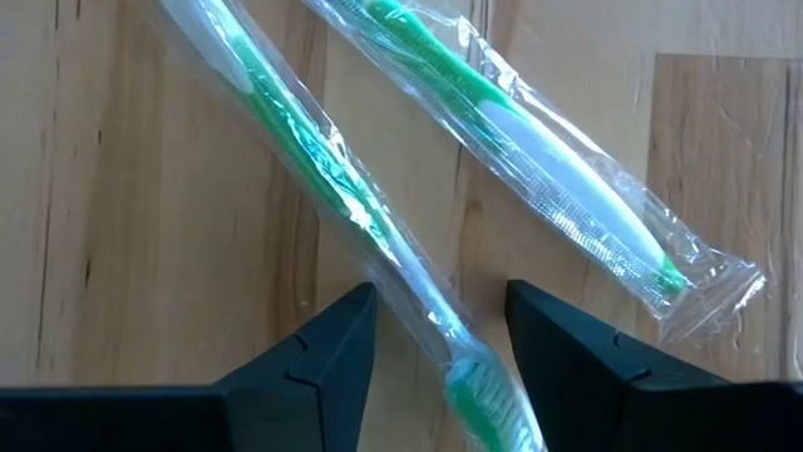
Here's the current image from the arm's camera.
Aligning the fingers with the toothbrush at (x=508, y=131), as seen in the wrist camera, takes a vertical move of 43 mm up.
To bring the jaws onto the wrapper at (x=693, y=283) vertically in the wrist view, the gripper should travel 5 mm up.
To center on the wrapper at (x=693, y=283), the arm must translate right.
For the fingers to line up with the toothbrush at (x=508, y=131), the hand should shift 13 mm right.
